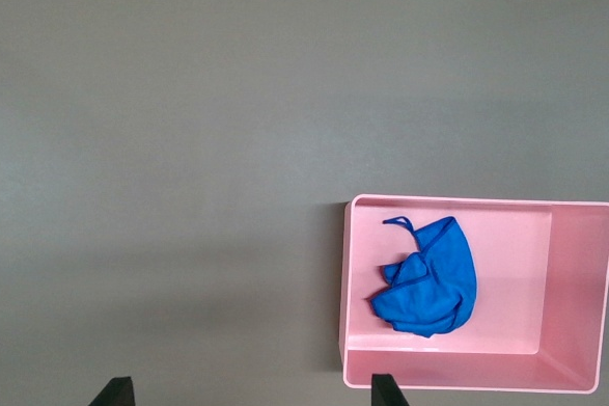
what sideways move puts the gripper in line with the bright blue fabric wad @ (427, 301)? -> right by 218 millimeters
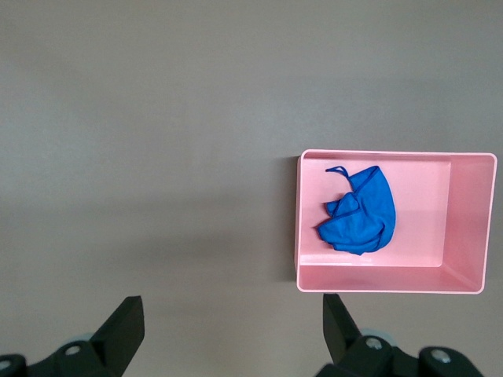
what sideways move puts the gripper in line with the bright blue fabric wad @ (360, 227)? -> right by 213 millimeters
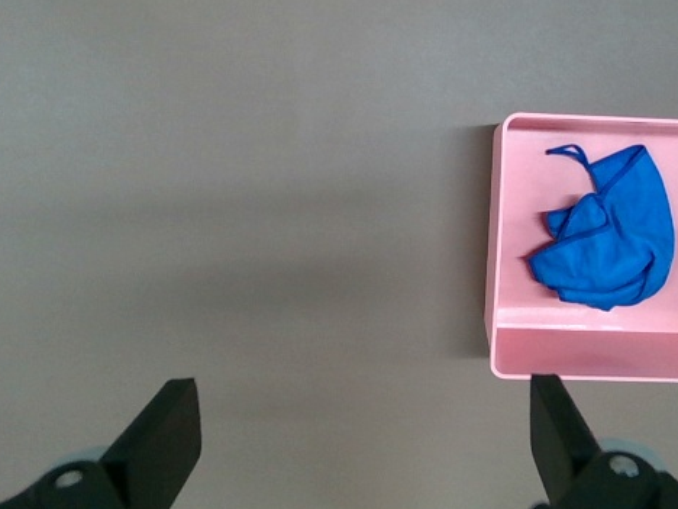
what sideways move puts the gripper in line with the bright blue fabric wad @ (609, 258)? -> right by 221 millimeters
